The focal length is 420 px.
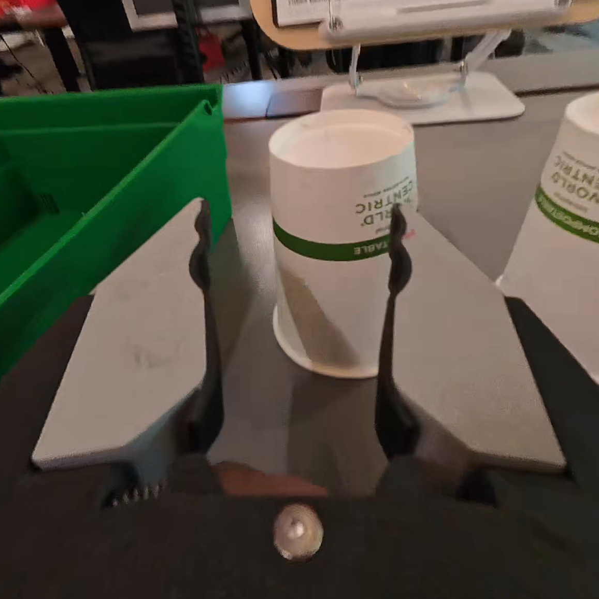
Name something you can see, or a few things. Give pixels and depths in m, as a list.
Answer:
- table (478, 173): 0.344 m

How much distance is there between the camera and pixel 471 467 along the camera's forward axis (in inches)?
2.60

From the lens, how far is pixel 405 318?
86mm

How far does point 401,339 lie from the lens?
0.270ft

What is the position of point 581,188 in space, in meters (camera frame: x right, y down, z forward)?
(0.111, -0.045, 0.157)

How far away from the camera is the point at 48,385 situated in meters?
0.075

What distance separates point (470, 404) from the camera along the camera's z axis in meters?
0.072

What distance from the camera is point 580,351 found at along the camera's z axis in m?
0.194

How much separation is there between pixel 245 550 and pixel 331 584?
0.034 ft

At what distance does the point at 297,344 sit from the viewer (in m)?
0.222

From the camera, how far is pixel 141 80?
76.58 inches

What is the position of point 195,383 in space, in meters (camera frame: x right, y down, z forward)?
(-0.018, 0.013, 0.075)
